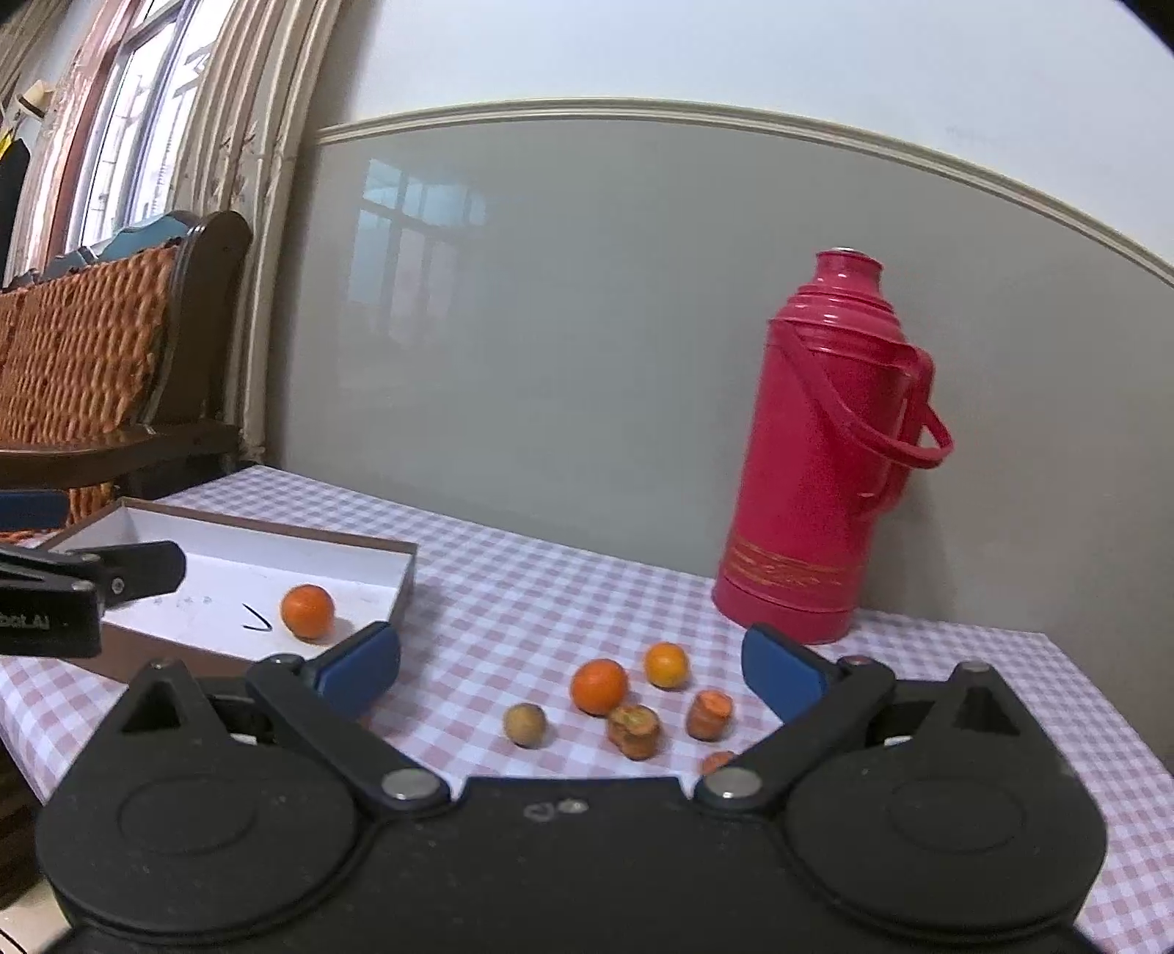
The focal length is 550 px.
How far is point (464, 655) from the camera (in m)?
0.395
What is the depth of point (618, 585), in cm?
56.4
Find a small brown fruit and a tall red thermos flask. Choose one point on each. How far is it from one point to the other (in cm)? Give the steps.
Small brown fruit: pixel (525, 724), depth ~ 30.1 cm
Tall red thermos flask: pixel (815, 456), depth ~ 44.6 cm
Difference across the image ~ 29.3 cm
Depth difference = 44.6 - 30.1 = 14.5 cm
Total distance = sqrt(difference across the image**2 + depth difference**2) = sqrt(29.3**2 + 14.5**2) = 32.7 cm
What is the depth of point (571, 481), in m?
0.678
